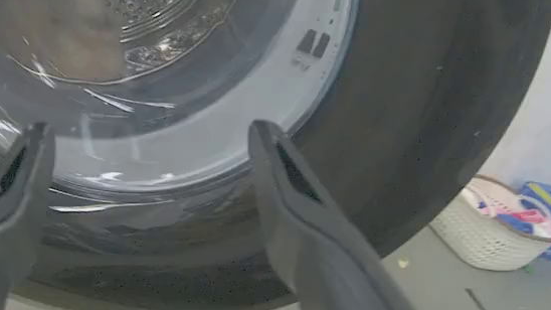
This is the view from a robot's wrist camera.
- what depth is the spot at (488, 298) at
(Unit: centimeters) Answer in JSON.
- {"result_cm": 134.1}
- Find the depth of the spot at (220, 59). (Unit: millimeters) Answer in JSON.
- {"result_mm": 452}
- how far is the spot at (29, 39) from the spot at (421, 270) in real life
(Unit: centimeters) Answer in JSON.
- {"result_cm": 110.9}
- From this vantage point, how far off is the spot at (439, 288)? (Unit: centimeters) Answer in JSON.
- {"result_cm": 126.0}
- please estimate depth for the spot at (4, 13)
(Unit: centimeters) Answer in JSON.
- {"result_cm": 36.9}
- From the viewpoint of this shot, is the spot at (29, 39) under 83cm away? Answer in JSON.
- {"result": true}
